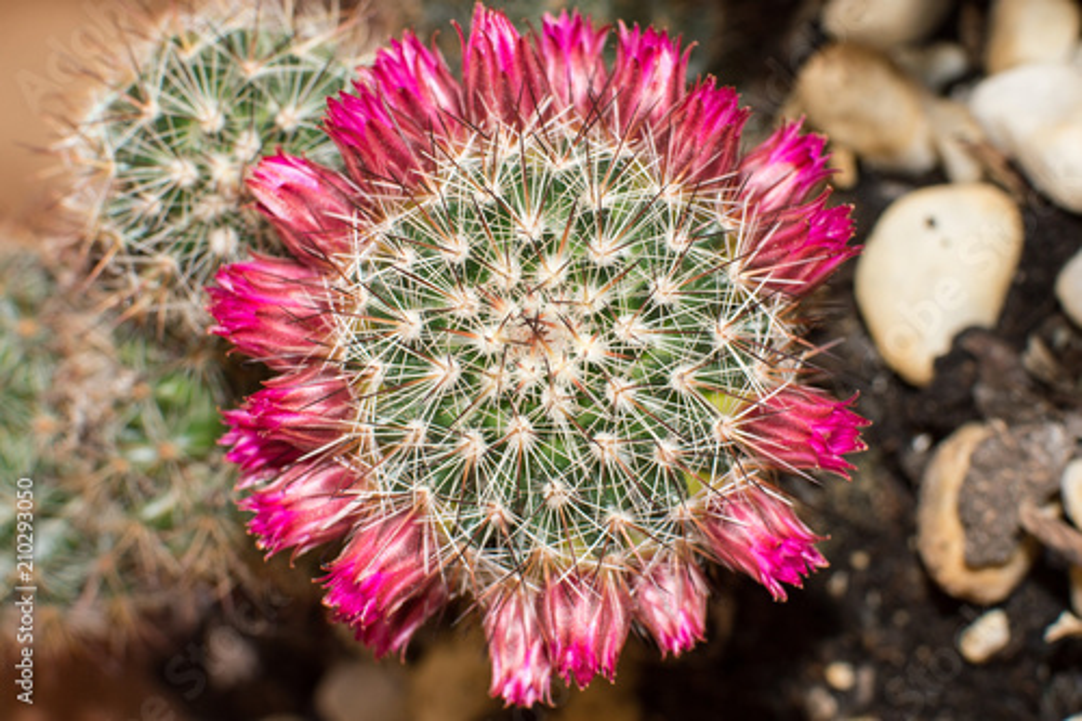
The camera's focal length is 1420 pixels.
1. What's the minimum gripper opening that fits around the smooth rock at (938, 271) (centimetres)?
2.1
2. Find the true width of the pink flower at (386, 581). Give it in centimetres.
1.3
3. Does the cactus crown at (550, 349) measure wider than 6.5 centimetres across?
no
